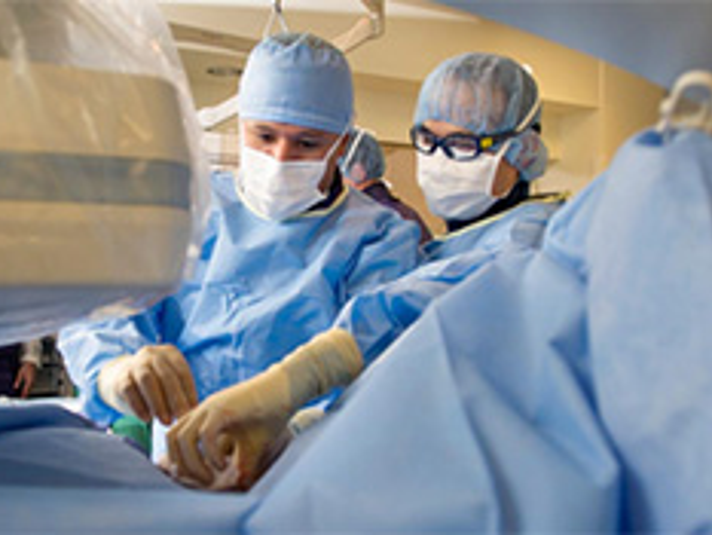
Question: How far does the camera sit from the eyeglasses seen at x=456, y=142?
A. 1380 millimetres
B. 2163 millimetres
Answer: B

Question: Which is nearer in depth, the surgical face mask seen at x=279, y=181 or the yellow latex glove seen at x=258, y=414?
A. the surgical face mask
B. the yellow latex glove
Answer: B

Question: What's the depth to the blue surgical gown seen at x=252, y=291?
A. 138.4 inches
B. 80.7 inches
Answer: B

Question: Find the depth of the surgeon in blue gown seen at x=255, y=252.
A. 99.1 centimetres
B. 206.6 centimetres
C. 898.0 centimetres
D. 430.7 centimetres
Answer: B

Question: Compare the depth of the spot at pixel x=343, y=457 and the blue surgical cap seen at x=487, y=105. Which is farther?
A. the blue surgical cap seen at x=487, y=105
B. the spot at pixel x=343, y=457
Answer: A

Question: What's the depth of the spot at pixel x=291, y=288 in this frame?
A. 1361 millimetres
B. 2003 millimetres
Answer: B

